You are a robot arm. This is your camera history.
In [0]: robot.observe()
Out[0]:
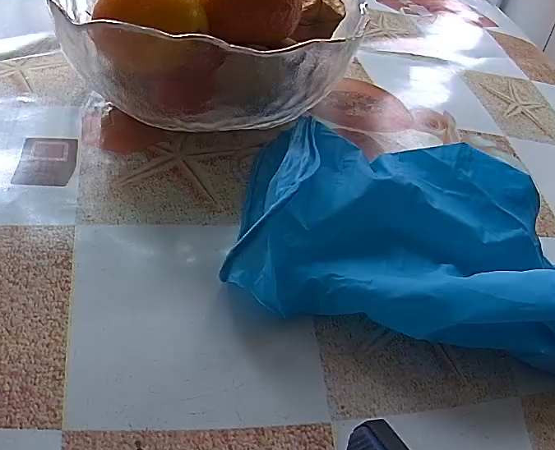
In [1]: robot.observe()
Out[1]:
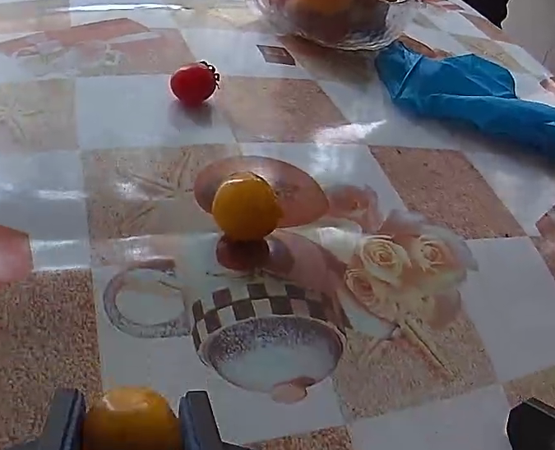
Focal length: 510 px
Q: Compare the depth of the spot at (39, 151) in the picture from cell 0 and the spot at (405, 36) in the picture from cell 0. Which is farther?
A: the spot at (405, 36) in the picture from cell 0
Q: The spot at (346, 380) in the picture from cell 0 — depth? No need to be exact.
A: 13 cm
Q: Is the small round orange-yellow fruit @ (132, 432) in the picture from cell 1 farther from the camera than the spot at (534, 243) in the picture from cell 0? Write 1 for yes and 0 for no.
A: 0
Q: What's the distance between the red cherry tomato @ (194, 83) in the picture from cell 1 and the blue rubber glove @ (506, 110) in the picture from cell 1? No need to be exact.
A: 19 cm
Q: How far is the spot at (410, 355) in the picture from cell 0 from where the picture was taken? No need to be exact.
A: 14 cm
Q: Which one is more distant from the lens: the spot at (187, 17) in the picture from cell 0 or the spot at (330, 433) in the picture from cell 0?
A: the spot at (187, 17) in the picture from cell 0
